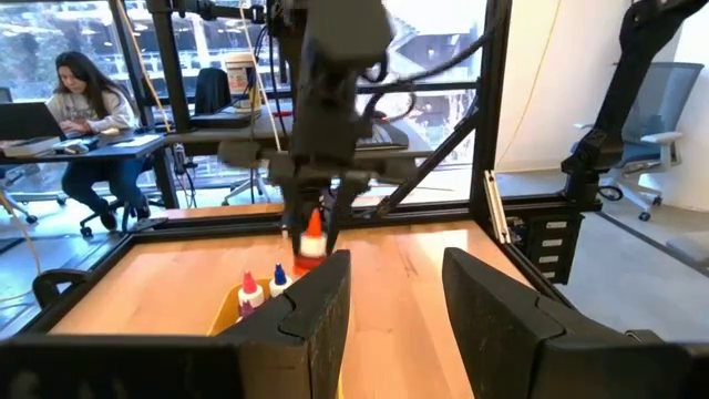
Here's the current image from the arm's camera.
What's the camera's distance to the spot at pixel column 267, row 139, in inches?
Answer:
39.9 inches.
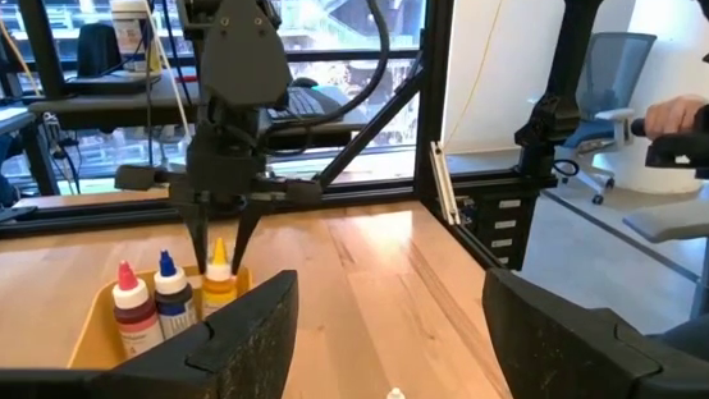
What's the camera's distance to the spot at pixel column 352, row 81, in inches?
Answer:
136.3 inches.
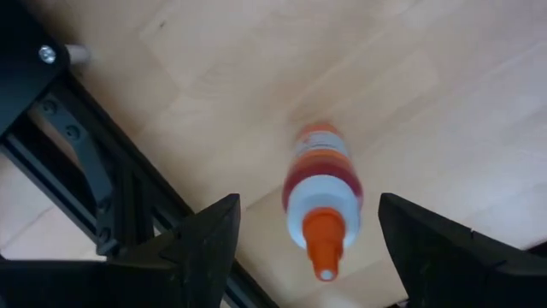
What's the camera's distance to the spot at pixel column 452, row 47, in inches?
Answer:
7.2 inches.
